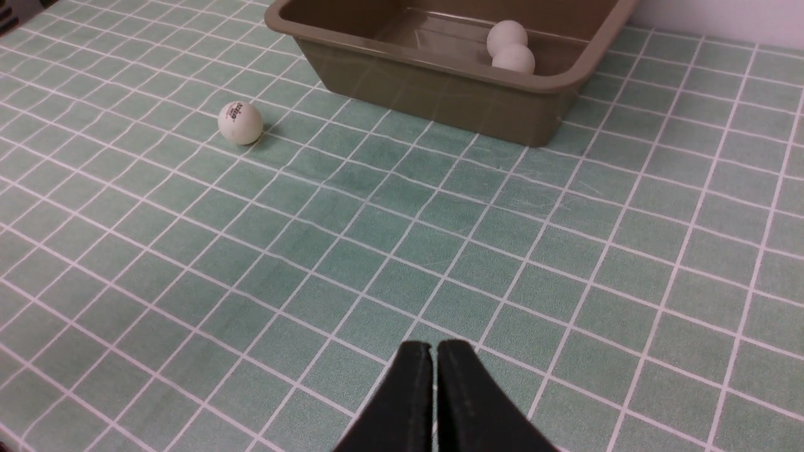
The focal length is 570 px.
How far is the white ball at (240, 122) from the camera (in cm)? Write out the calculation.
Physical size ≈ 4.2 cm
Endpoints: (235, 101), (245, 144)
Apparent size = √((245 - 235)² + (144 - 101)²) = 44 px
Distance = focal length · physical size / apparent size = 570 · 4.2 / 44 = 54.4 cm
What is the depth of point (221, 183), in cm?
53.8
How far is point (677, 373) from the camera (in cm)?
36.0
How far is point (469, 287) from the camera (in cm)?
42.2
